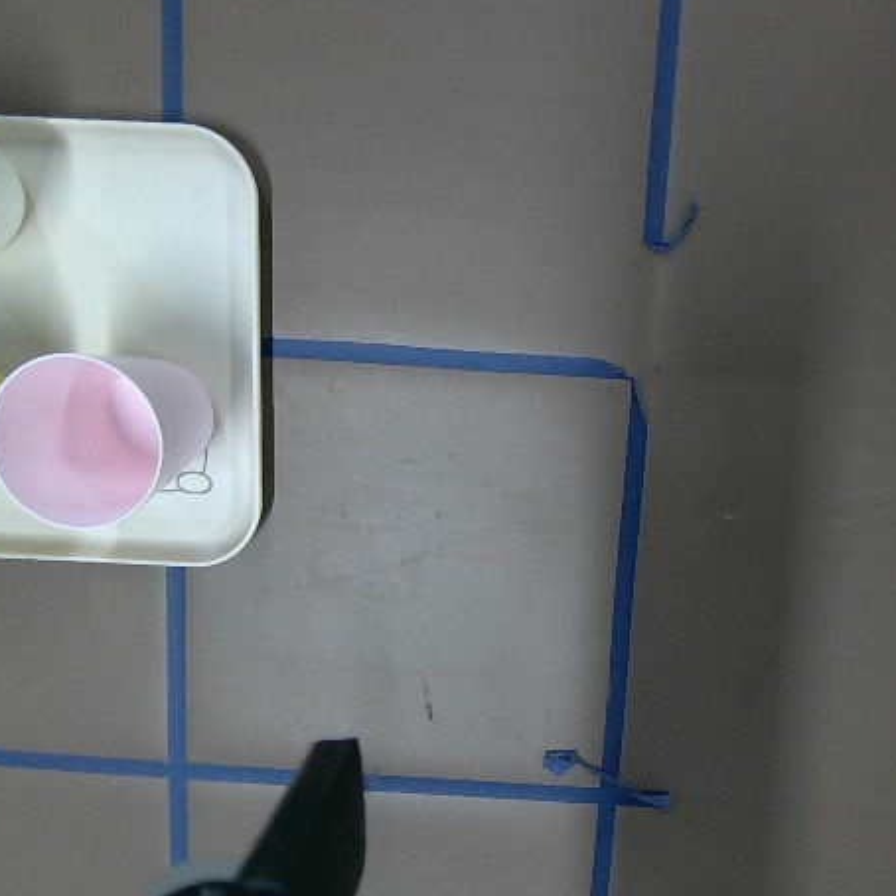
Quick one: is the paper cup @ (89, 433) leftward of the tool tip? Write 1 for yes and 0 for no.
1
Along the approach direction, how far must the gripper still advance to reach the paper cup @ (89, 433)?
11.7 inches
